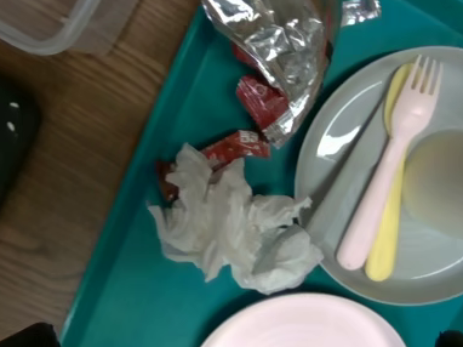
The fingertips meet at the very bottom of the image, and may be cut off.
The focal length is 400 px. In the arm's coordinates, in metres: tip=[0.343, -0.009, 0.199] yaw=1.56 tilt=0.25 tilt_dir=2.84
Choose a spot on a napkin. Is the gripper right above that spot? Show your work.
Napkin: pixel (226, 227)
Where the gripper would land: (227, 207)
Error right in the picture ≈ -0.001 m
Error up in the picture ≈ -0.013 m
Picture right, in the arm's axes = (cos(yaw), sin(yaw)) = (cos(1.56), sin(1.56)) = (0.011, 1.000)
Picture up, in the arm's axes = (-sin(yaw), cos(yaw)) = (-1.000, 0.011)
Move = error right × picture right + error up × picture up = -0.001 × (0.011, 1.000) + (-0.013) × (-1.000, 0.011) = (0.013, -0.001) m
Target = tip + move = (0.343, -0.009) + (0.013, -0.001) = (0.356, -0.010) m
Distance to move = √(0.013² + (-0.001)²) = 0.013 m
Lined up (within 0.02 m)? 0.013 < 0.02, so yes
